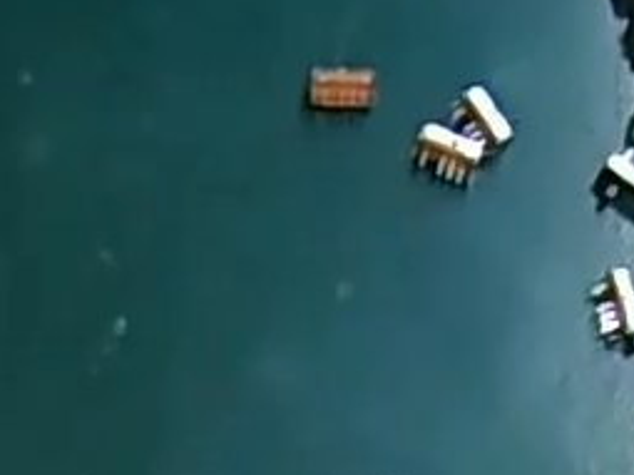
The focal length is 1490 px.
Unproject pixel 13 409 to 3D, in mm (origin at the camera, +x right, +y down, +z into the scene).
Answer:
(-58, 33, 280)

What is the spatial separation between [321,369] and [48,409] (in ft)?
0.176

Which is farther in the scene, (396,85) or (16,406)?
(396,85)

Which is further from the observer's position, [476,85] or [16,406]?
[476,85]

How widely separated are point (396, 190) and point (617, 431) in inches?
2.58

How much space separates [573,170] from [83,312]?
0.105 m

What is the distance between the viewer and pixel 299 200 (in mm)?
305

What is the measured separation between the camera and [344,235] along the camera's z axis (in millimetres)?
303

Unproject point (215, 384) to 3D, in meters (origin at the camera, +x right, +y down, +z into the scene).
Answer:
(-0.020, 0.028, 0.288)

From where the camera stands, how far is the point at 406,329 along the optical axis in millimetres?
298

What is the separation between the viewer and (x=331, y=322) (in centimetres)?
29.6

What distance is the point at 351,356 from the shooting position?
295 mm

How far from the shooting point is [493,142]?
1.006ft

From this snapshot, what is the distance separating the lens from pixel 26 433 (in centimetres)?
27.9

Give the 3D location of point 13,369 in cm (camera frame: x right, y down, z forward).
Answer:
(-5.8, 2.5, 28.3)

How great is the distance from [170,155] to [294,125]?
27 millimetres

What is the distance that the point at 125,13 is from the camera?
1.037 feet

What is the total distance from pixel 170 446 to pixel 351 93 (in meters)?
0.082

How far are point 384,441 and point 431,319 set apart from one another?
1.08 inches

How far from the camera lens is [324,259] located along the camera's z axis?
30.0cm
